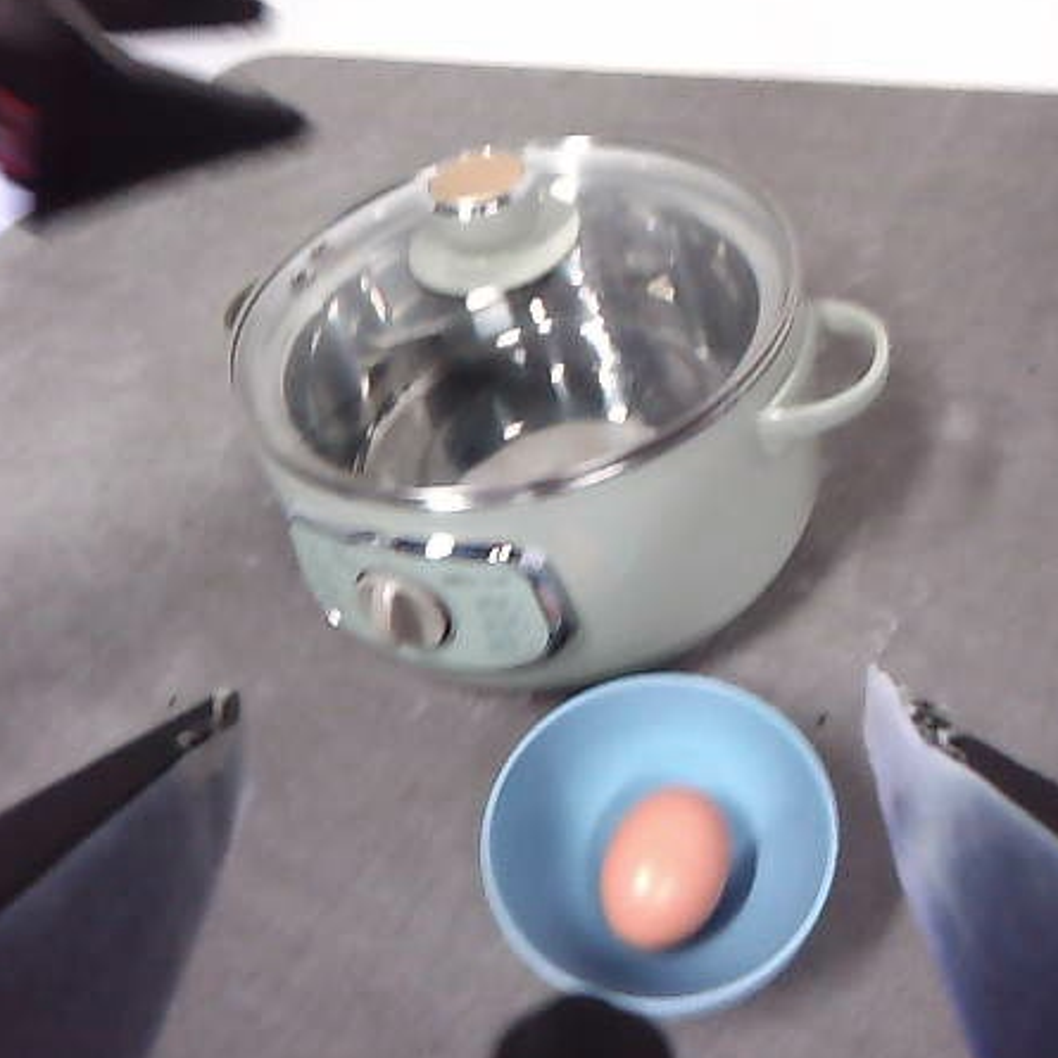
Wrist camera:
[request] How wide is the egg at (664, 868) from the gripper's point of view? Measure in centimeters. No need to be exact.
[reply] Around 4 centimeters.
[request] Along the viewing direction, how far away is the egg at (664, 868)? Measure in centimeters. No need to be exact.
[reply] Around 37 centimeters.
